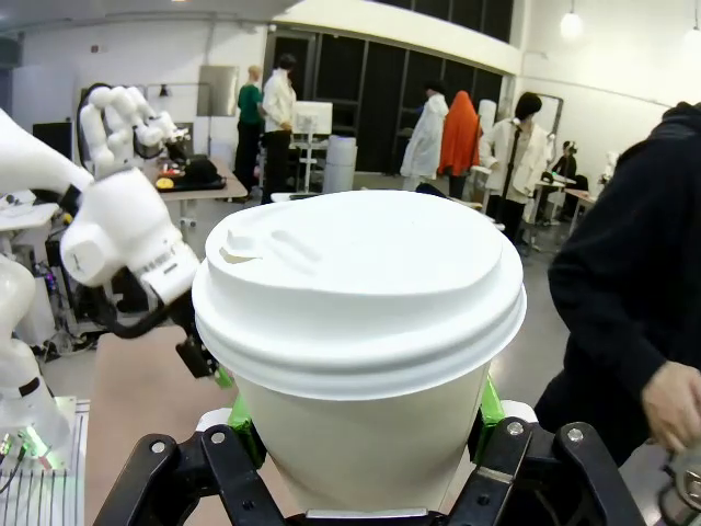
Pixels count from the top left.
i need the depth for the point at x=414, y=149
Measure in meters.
Around 3.581 meters.

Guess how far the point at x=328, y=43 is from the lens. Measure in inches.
Its depth is about 236.2 inches.

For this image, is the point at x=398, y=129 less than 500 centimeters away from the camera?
no

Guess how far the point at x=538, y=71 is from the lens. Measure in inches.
250.6 inches from the camera.

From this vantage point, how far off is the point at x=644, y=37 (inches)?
Estimated at 158.7 inches.

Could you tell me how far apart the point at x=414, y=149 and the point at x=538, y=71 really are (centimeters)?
Straight line: 486.7 centimeters.

